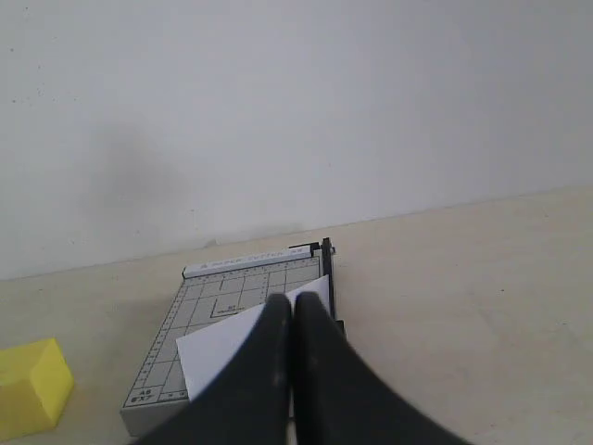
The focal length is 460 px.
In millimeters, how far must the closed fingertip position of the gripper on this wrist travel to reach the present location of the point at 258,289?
407

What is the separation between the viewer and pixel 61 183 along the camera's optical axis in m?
0.72

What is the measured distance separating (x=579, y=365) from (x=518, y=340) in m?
0.05

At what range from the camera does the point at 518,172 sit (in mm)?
653

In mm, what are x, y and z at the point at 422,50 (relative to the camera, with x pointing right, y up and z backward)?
(167, 198, -599)

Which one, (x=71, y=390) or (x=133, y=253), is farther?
(x=133, y=253)

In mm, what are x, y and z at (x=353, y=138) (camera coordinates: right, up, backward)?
(84, 92, -653)

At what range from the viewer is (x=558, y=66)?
0.59 meters

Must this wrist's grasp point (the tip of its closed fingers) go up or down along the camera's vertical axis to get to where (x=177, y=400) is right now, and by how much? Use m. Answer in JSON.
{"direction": "down", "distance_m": 0.133}

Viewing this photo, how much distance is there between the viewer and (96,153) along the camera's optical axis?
27.49 inches

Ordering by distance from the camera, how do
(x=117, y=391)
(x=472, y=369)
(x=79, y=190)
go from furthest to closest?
(x=79, y=190), (x=117, y=391), (x=472, y=369)

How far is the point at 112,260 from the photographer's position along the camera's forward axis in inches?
30.37

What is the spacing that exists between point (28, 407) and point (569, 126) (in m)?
0.71

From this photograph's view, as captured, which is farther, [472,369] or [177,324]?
[177,324]

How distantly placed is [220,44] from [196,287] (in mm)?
323

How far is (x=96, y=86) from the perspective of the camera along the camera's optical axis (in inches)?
25.91

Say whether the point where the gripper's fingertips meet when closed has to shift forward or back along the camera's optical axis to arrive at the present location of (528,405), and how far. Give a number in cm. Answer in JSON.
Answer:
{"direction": "forward", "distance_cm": 23.1}

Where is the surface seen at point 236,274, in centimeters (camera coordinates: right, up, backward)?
(-7.2, -8.9, -56.2)

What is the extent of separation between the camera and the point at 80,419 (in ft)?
1.44

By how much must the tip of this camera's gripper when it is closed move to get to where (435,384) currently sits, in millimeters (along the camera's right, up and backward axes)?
(119, -121, -269)

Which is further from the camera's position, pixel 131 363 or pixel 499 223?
pixel 499 223

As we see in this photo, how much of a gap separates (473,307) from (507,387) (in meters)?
0.11

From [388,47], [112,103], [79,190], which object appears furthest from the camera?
[79,190]

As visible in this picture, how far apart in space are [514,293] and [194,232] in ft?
1.55

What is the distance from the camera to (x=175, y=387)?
398mm

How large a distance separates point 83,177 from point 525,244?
24.96 inches

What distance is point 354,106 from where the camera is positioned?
25.01 inches
